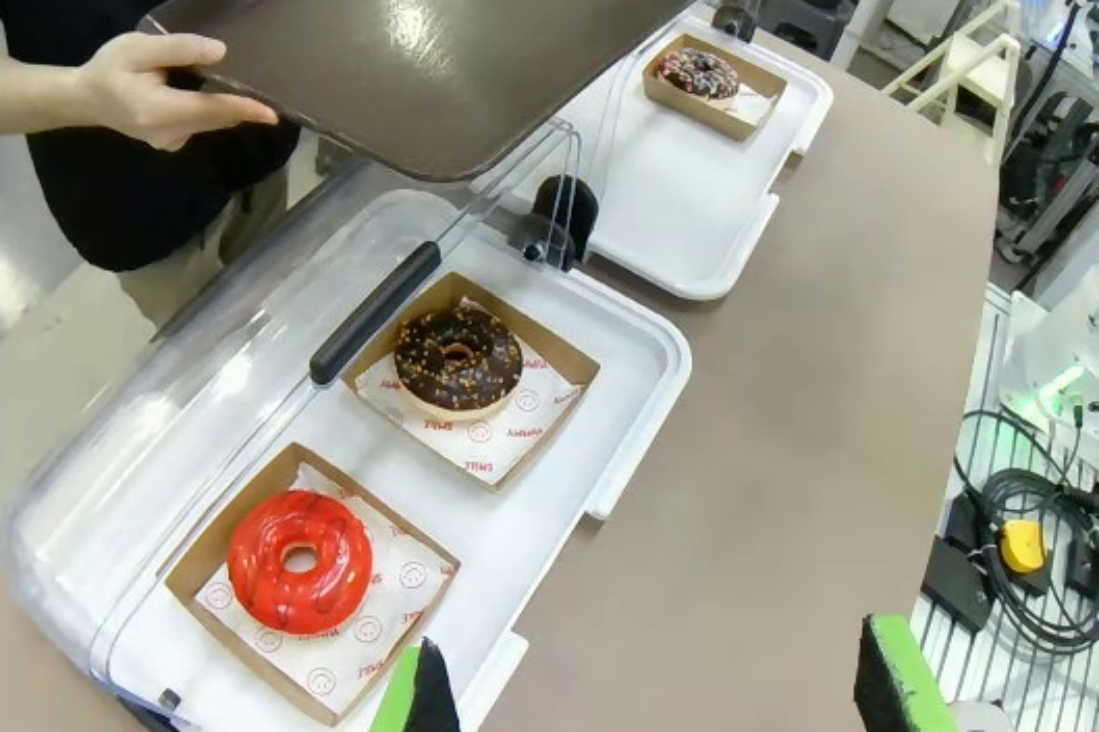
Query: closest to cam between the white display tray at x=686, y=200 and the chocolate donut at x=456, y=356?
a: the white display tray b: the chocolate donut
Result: b
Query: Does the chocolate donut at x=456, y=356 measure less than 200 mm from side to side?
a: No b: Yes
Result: b
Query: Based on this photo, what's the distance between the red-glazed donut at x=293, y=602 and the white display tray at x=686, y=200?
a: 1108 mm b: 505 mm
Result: b
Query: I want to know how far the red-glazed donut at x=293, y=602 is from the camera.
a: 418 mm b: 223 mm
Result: a
